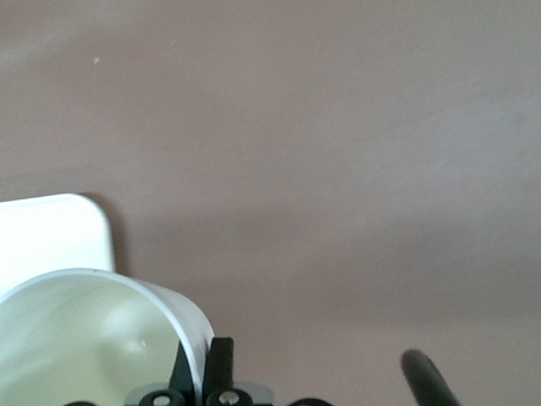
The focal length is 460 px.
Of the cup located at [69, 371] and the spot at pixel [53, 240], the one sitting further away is the spot at pixel [53, 240].
